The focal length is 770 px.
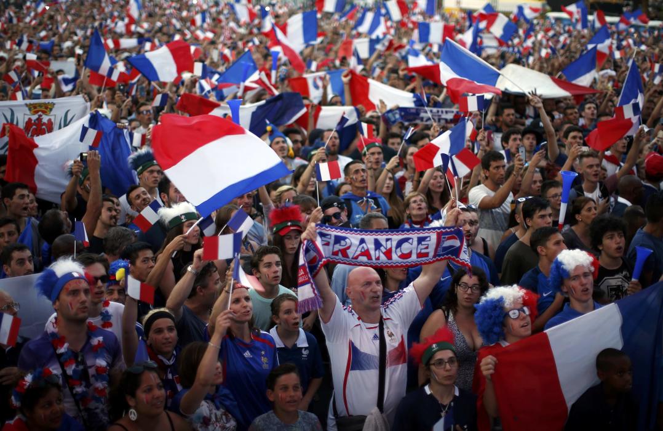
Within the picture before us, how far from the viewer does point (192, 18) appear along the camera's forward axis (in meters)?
29.4

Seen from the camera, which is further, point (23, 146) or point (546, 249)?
point (23, 146)

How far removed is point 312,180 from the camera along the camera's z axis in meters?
8.95

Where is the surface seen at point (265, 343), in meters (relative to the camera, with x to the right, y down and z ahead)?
(-0.46, 0.88, 5.32)

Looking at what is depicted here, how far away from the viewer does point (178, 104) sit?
436 inches

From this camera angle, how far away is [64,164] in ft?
31.1

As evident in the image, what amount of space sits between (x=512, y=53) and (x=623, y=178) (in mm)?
13585

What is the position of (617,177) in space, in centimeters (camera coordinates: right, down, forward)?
(360, -48, 970)

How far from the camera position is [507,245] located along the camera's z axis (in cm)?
730

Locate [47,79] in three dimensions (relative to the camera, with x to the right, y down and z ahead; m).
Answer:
(-5.00, -2.40, 13.59)

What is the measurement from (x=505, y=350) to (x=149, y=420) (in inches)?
89.8

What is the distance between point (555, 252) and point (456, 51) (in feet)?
17.8

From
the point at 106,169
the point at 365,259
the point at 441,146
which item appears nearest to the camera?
the point at 365,259

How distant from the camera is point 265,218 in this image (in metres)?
8.09

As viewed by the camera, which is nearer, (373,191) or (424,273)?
(424,273)

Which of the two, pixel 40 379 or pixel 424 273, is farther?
pixel 424 273

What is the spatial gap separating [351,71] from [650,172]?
22.5 feet

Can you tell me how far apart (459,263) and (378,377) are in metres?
0.97

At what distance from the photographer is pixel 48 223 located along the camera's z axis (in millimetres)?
7422

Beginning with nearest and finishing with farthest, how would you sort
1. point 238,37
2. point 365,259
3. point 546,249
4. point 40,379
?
point 40,379 < point 365,259 < point 546,249 < point 238,37

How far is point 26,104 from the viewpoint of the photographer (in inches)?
420

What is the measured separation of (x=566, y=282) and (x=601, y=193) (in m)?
3.81

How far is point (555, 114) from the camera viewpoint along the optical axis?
535 inches
